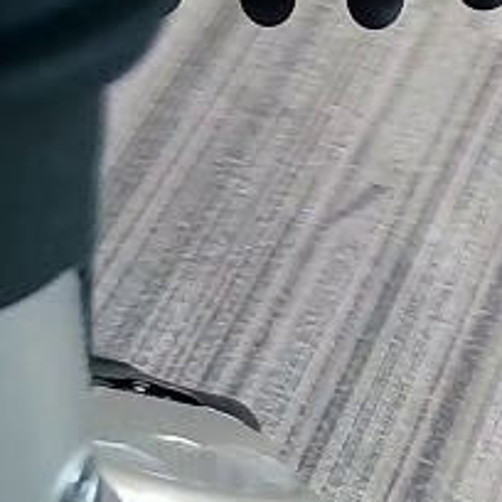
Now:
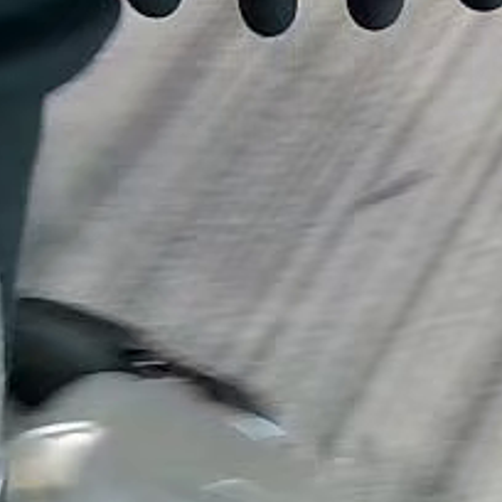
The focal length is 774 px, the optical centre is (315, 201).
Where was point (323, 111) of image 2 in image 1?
[280, 144]
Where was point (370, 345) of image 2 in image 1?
[347, 350]
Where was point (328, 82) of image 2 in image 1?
[281, 117]
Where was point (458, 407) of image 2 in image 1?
[437, 396]
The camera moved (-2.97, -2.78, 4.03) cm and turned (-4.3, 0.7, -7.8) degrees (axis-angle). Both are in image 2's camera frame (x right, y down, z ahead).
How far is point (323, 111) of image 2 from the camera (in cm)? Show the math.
In image 1: (280, 144)
Lens distortion: small
With the camera's turn undone = (280, 144) rotated by (4.3, -0.7, 7.8) degrees = (282, 80)
Disparity in x = 282 - 323 = -41 px
Pixels from centre = 282 - 315 = -33 px
Depth = (focal length * move right - pixels from centre * move ahead) / disparity = (774 * (-2.97) - (-33) * 4.03) / (-41) = (-2298.78 - (-132.99)) / (-41) = -2165.79 / (-41) = 52.8 cm
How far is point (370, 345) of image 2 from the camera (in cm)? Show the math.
In image 1: (347, 350)
Lens distortion: small
With the camera's turn undone = (347, 350) rotated by (4.3, -0.7, 7.8) degrees = (321, 293)
Disparity in y = 293 - 345 = -52 px
Pixels from centre = 293 - 201 = 92 px
Depth = (focal length * move down - pixels from centre * move ahead) / disparity = (774 * (-2.78) - 92 * 4.03) / (-52) = (-2151.72 - 370.76) / (-52) = -2522.48 / (-52) = 48.5 cm
